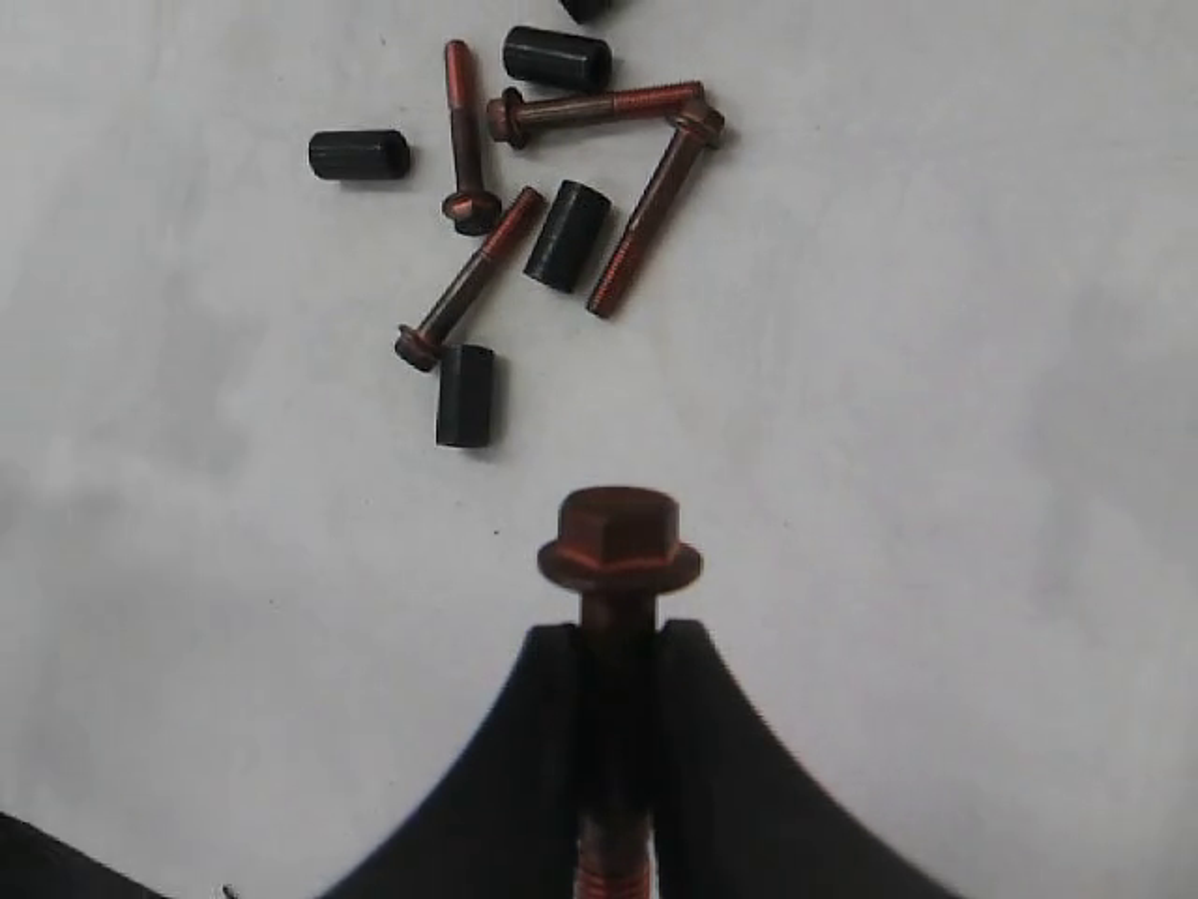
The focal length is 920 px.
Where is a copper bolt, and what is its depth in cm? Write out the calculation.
Position in the image: (513, 120)
Endpoints: (487, 119), (674, 111)
Size in pixels = √((674 - 487)² + (119 - 111)²) = 187 px
Physical size ≈ 6.4 cm
Depth = focal length · physical size / size in pixels = 920 · 6.4 / 187 = 31.5 cm
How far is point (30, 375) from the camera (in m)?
0.414
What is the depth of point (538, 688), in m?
0.098
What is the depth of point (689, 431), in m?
0.291
